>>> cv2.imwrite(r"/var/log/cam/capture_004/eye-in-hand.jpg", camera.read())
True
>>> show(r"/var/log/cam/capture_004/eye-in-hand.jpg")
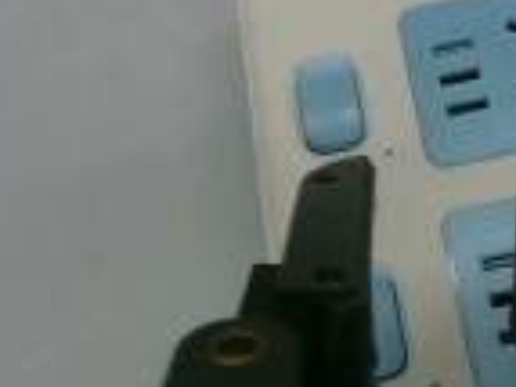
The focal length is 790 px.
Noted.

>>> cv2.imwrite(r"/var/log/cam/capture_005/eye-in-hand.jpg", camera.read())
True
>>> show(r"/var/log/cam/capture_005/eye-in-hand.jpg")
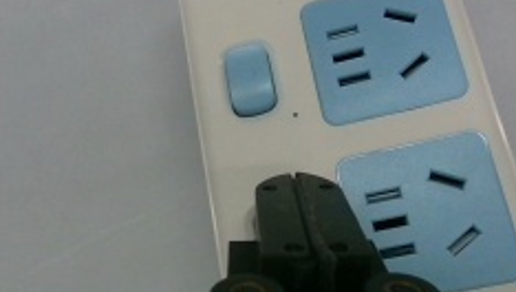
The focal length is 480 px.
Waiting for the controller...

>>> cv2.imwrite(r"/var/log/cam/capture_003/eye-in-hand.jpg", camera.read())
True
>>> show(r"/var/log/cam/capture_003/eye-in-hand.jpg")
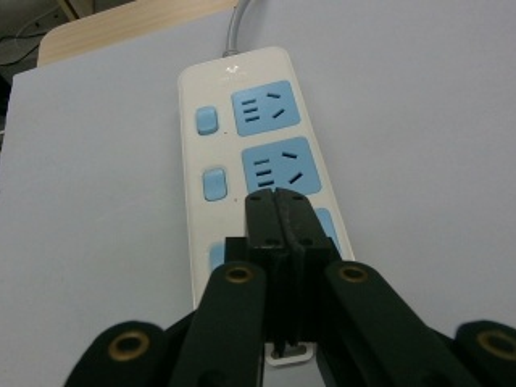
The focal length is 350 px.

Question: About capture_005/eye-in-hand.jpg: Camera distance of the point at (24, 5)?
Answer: ~18.1 centimeters

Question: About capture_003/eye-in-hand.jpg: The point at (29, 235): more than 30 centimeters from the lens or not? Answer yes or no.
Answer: no

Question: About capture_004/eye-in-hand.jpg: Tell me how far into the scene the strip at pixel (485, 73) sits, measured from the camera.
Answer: ~14.1 centimeters

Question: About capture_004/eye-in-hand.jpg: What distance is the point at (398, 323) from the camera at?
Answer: ~13.1 centimeters

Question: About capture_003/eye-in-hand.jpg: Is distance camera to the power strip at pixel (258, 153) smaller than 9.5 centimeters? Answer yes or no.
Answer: no

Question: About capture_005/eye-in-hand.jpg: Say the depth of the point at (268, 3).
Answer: ~12.8 centimeters

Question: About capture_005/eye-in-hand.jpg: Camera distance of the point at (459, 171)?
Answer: ~10.7 centimeters

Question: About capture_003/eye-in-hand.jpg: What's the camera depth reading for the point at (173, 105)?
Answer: ~24.7 centimeters

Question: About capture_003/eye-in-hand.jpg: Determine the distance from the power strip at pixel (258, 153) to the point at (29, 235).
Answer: ~15.1 centimeters

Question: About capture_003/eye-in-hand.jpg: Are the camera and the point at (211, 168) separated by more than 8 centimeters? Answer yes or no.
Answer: yes

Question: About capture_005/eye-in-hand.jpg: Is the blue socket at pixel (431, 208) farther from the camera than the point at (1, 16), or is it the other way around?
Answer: the point at (1, 16)

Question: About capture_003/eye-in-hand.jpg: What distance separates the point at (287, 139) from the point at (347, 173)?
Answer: ~4.3 centimeters

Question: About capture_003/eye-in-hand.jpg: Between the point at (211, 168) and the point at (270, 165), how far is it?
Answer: ~3.0 centimeters

